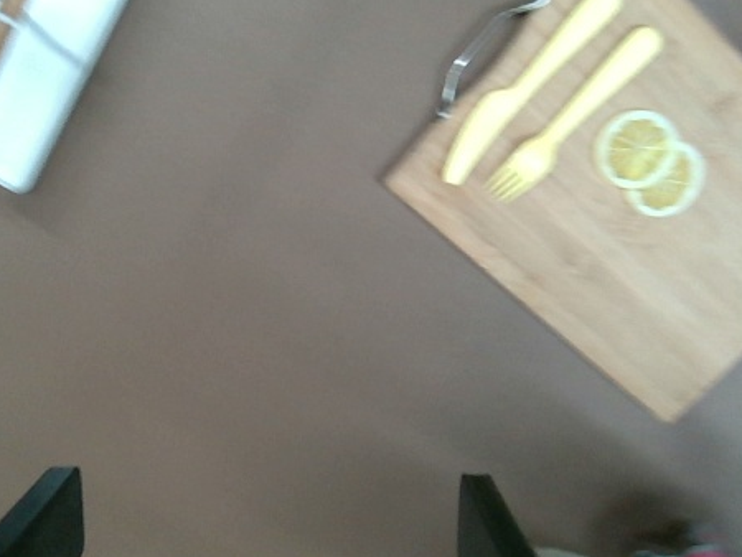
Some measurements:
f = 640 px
the tray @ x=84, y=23 in-plane end effector correction (cm) = 15.0 left, then 20.8 up
